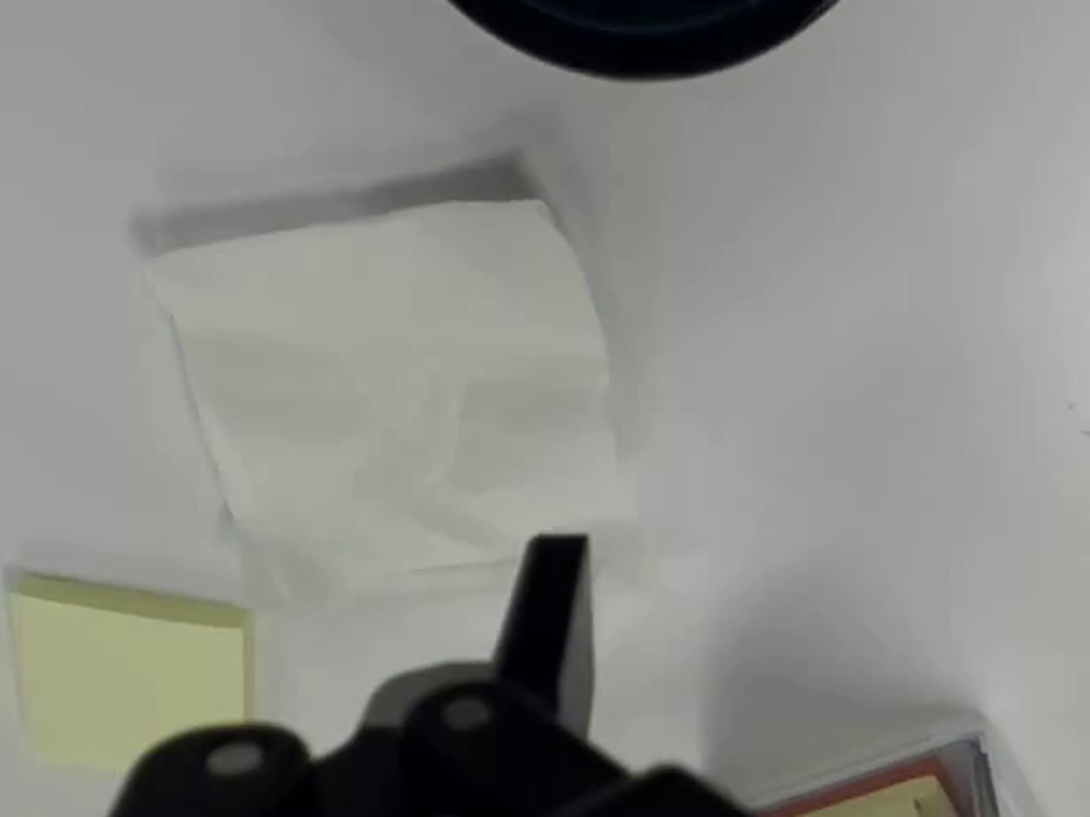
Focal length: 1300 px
Taking depth into account, the crumpled white napkin at (396,374) and the dark mug at (644,54) are 17.4 cm apart.
In reality, the yellow sticky note is 8.2 cm wide.
The width across the crumpled white napkin works out to 13.1 cm.
A straight line from the white box at (982,805) to the yellow sticky note at (130,676) would be 29.6 cm long.
Of the dark mug and the white box, the more remote from the camera is the white box.
